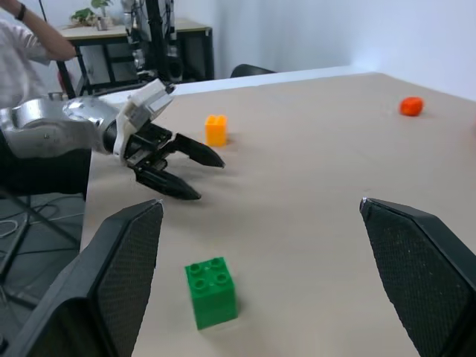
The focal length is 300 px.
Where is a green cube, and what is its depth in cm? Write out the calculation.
Position in the image: (210, 282)
Opposite edges: (206, 261), (218, 323)
Size in pixels = √((218 − 206)² + (323 − 261)²) = 63 px
True size ≈ 4.6 cm
Distance = focal length × true size ÷ size in pixels = 300 × 4.6 ÷ 63 = 21.9 cm
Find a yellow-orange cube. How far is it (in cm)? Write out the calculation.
Position in the image: (216, 126)
Opposite edges: (216, 116), (216, 146)
Size in pixels = 146 − 116 = 30 px
True size ≈ 4.7 cm
Distance = focal length × true size ÷ size in pixels = 300 × 4.7 ÷ 30 = 47.0 cm
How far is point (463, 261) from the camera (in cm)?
6.2
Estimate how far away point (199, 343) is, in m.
0.204
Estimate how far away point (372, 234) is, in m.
0.093
